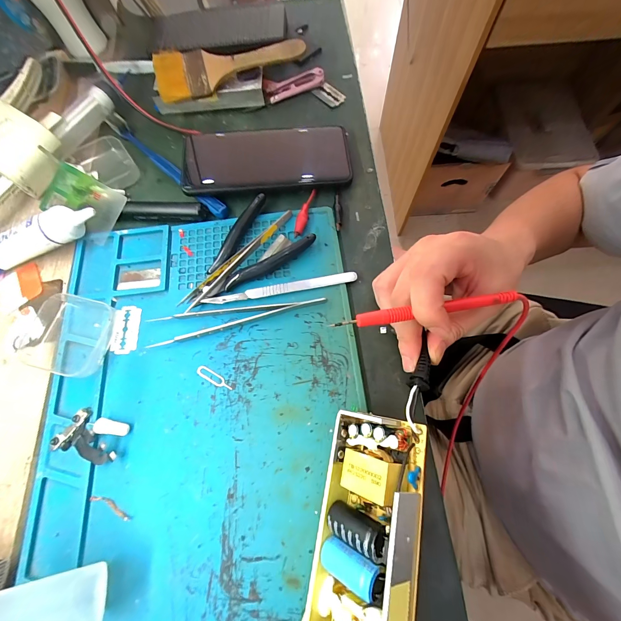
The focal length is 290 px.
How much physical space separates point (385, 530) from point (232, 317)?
0.184 m

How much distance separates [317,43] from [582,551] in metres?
0.597

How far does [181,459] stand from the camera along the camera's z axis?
21.8 centimetres

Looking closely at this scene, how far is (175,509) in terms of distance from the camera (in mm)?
206

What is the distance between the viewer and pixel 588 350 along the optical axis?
292mm

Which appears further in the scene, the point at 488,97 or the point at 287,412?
the point at 488,97

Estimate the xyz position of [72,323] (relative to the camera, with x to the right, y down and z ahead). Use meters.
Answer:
(-0.207, 0.011, 0.250)

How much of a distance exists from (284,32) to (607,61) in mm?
1064

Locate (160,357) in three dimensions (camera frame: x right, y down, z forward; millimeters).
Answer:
(-126, 40, 242)

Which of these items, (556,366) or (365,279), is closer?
(365,279)

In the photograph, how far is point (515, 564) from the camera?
329 millimetres

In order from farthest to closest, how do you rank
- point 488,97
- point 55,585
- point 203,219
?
point 488,97 → point 203,219 → point 55,585

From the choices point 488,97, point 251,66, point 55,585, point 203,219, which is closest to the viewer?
point 55,585

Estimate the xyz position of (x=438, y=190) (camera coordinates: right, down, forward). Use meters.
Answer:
(0.462, -0.430, 1.035)

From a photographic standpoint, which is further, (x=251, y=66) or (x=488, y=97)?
(x=488, y=97)

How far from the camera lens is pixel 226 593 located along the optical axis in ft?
0.618

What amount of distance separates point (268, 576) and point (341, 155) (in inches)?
14.03

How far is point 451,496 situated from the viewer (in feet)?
1.205

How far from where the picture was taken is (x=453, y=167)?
94.1 centimetres

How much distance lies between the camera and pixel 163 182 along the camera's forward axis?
0.306m

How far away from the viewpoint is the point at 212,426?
0.223 m

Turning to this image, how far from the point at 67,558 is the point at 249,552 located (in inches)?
4.96

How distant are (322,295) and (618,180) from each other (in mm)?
304
